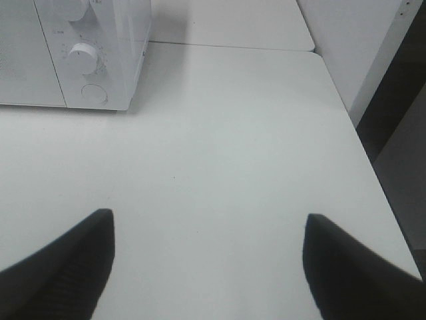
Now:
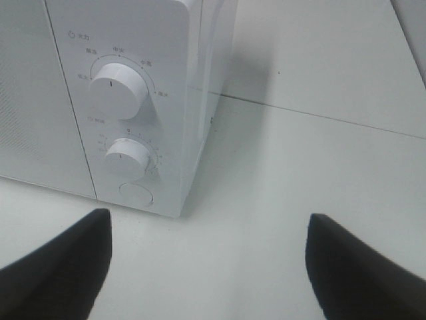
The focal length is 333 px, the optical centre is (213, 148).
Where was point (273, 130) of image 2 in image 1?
[192, 58]
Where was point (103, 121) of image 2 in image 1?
[62, 32]
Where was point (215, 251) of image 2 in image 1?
[157, 127]
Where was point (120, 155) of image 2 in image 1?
[78, 52]
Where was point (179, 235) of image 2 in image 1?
[130, 123]
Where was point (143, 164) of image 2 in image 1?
[94, 58]
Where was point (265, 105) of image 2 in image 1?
[185, 44]
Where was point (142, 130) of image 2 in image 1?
[90, 33]
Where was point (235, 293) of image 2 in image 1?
[173, 145]
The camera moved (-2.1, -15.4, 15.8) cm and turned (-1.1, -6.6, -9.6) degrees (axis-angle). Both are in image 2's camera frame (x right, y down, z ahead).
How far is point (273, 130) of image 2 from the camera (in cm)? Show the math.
Same point in image 1: (192, 58)
Lens distortion: small
Without the rotation = (192, 58) rotated by (1.1, 6.6, 9.6) degrees = (246, 52)
Disparity in y = 52 − 130 = -78 px
Pixels from centre = 52 − 148 = -96 px
Depth = (focal length × move down − pixels from centre × move ahead) / disparity = (333 × (-15.4) − (-96) × 15.8) / (-78) = (-5128.2 − (-1516.8)) / (-78) = -3611.4 / (-78) = 46.3 cm
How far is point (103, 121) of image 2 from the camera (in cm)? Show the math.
Same point in image 1: (62, 32)
Lens distortion: small
Without the rotation = (62, 32) rotated by (1.1, 6.6, 9.6) degrees = (126, 10)
Disparity in y = 10 − 121 = -111 px
Pixels from centre = 10 − 148 = -138 px
Depth = (focal length × move down − pixels from centre × move ahead) / disparity = (333 × (-15.4) − (-138) × 15.8) / (-111) = (-5128.2 − (-2180.4)) / (-111) = -2947.8 / (-111) = 26.6 cm
